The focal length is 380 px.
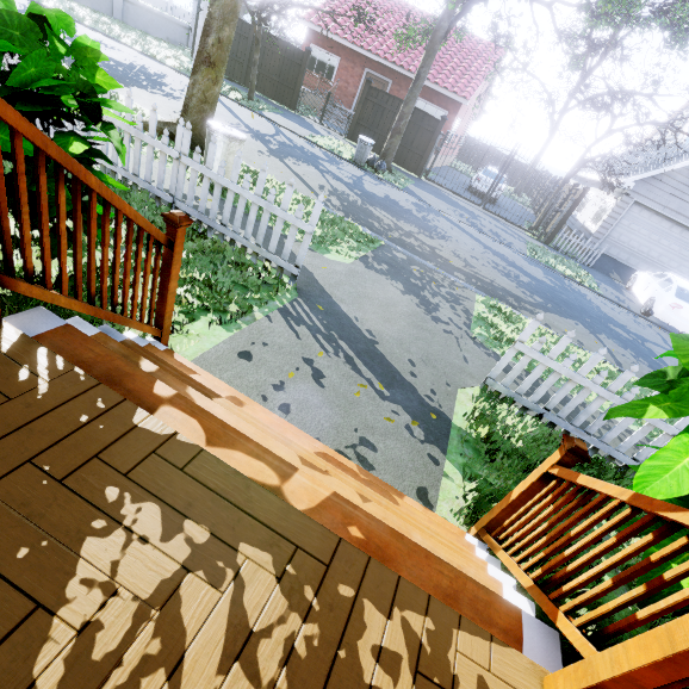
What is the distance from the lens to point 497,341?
6404 millimetres

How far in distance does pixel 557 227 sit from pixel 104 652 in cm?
1981

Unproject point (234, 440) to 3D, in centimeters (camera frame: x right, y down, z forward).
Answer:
(-53, 47, 183)

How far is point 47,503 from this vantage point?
130 centimetres

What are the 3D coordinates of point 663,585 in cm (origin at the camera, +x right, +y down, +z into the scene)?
(109, 83, 127)

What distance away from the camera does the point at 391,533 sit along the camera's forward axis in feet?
5.76

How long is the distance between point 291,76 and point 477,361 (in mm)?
18906

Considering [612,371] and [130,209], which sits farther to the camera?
[612,371]

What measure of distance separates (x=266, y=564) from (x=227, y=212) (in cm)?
458

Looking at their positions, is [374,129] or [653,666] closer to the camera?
[653,666]

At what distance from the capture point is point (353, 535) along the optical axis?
1.67m

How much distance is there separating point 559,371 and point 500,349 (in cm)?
181

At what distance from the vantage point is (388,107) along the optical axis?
57.6 ft

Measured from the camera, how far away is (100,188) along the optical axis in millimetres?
1898

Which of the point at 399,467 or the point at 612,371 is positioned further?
the point at 612,371

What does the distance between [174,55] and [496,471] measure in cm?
2325

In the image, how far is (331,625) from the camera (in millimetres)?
1327

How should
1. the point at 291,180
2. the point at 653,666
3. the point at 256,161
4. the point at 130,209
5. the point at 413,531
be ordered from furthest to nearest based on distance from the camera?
the point at 256,161 > the point at 291,180 > the point at 130,209 > the point at 413,531 > the point at 653,666

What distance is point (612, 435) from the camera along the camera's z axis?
4.38 m

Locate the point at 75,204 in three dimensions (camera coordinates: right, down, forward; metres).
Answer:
(-1.28, -0.66, 1.85)

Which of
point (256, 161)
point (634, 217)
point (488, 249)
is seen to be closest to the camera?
point (256, 161)

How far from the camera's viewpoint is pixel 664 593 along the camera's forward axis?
2019 millimetres

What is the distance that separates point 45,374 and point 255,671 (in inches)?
57.4
